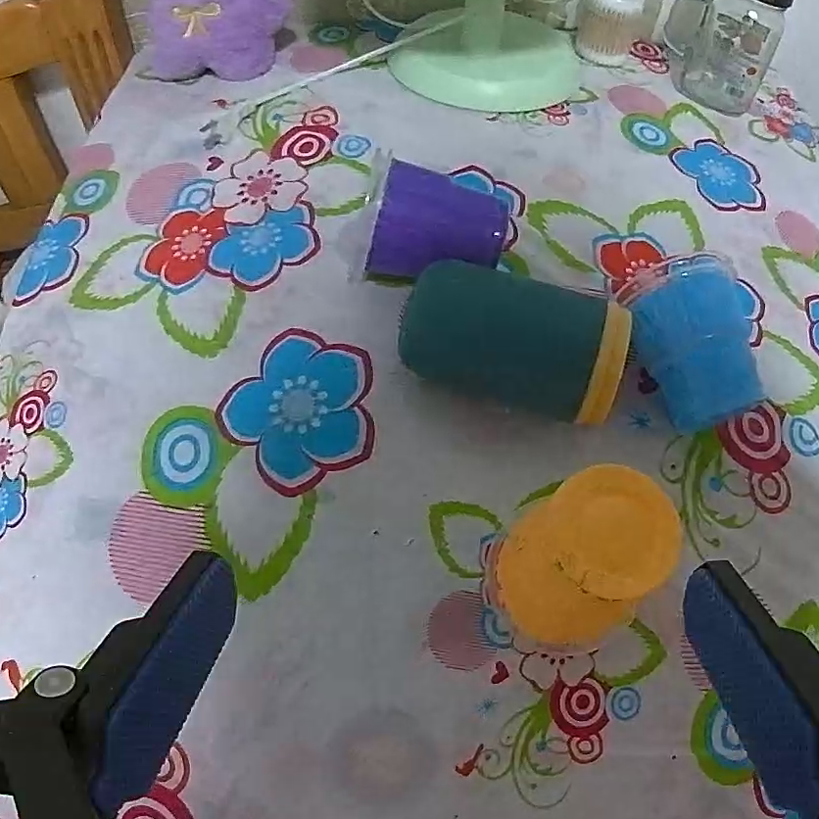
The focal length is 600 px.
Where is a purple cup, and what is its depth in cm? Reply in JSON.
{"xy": [430, 218], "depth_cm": 31.4}
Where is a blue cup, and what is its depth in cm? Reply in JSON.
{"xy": [692, 329], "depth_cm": 28.9}
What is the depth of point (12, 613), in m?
0.240
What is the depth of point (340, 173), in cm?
40.7
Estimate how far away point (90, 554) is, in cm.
26.4
